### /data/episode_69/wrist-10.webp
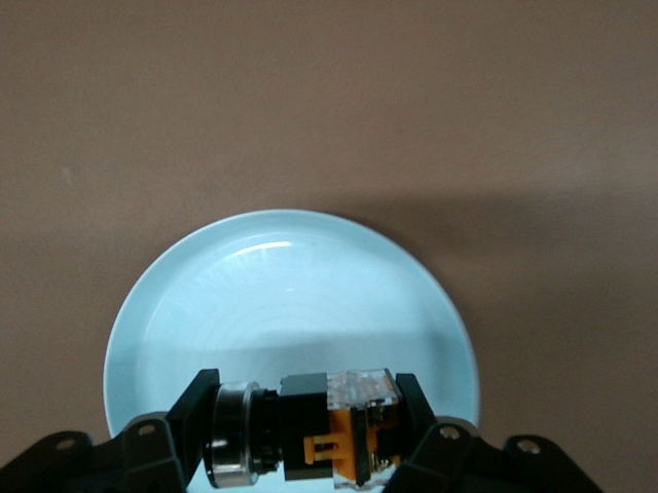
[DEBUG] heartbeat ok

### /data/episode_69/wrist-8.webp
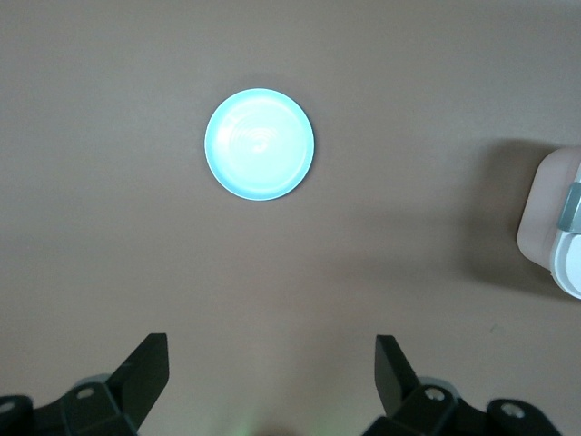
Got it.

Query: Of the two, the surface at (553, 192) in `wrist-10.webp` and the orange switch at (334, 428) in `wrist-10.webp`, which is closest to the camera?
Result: The orange switch at (334, 428) in `wrist-10.webp`
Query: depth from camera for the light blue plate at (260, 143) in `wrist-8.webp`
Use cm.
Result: 59.7 cm
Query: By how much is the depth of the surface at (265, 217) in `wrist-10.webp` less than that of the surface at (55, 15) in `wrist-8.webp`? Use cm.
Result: 40.1 cm
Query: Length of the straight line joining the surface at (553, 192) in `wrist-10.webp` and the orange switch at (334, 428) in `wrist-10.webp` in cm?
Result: 15.3 cm
